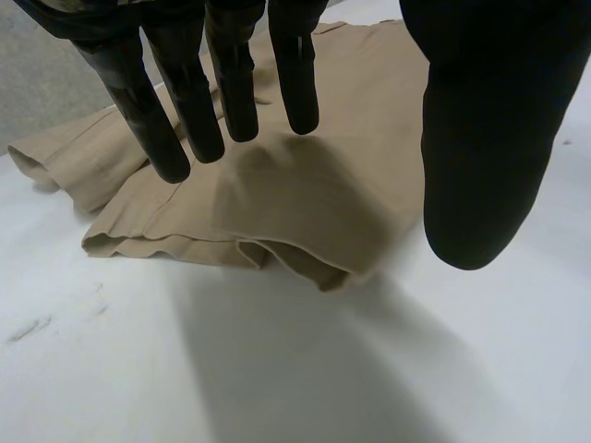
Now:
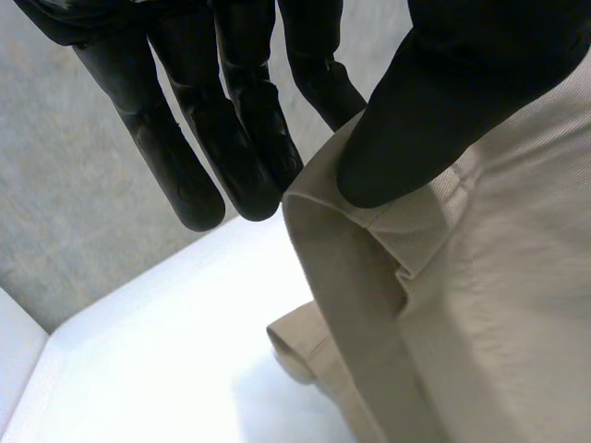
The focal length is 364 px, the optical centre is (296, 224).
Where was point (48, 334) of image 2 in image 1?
out of view
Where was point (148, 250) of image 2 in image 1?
[43, 112]
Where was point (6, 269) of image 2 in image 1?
out of view
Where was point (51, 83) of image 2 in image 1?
out of view
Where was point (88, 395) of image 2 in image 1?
out of view
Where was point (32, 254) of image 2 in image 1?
out of view
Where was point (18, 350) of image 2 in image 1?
out of view
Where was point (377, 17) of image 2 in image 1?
out of view
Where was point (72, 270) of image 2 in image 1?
out of view
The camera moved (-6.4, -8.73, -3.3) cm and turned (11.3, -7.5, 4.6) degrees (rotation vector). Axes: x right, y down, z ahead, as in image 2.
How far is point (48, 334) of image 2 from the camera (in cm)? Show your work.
Match in image 1: out of view, so can't triangulate
Estimated depth ≈ 70.3 cm
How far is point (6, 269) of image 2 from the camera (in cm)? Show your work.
Match in image 1: out of view, so can't triangulate
Estimated depth ≈ 66.9 cm
